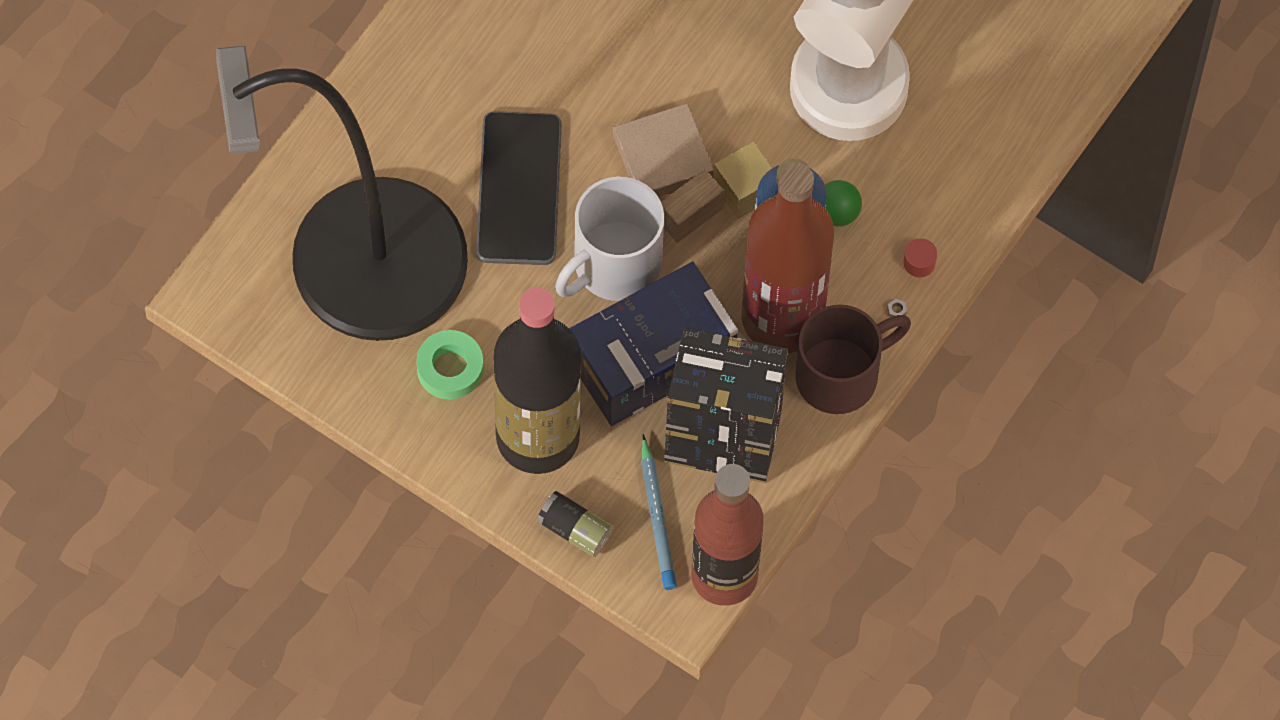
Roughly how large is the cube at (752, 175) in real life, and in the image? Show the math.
Physical size ≈ 4.9 cm
Edge pixels: (724, 192), (769, 166)
Size in pixels = √((769 − 724)² + (192 − 166)²) = 52 px
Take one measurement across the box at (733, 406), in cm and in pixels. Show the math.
Physical size ≈ 10.0 cm
Edge pixels: (668, 393), (780, 416)
Size in pixels = √((780 − 668)² + (416 − 393)²) = 114 px
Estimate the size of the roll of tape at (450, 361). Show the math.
Physical size ≈ 6.4 cm
Edge pixels: (450, 330), (450, 398)
Size in pixels = 398 − 330 = 68 px
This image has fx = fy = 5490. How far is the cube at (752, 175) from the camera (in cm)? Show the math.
Depth = focal length × physical size ÷ size in pixels = 5490 × 4.9 ÷ 52 = 517.3 cm
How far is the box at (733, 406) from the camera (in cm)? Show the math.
Depth = focal length × physical size ÷ size in pixels = 5490 × 10.0 ÷ 114 = 481.6 cm
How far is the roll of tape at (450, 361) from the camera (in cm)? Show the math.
Depth = focal length × physical size ÷ size in pixels = 5490 × 6.4 ÷ 68 = 516.7 cm
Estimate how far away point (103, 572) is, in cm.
568.8
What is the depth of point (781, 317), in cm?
491.2
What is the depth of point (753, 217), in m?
4.83
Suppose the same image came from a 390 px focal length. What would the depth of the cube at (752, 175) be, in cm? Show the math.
Depth = focal length × physical size ÷ size in pixels = 390 × 4.9 ÷ 52 = 36.8 cm
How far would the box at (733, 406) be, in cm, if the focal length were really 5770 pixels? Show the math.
Depth = focal length × physical size ÷ size in pixels = 5770 × 10.0 ÷ 114 = 506.1 cm
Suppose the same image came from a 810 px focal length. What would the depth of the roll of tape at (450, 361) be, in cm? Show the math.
Depth = focal length × physical size ÷ size in pixels = 810 × 6.4 ÷ 68 = 76.2 cm
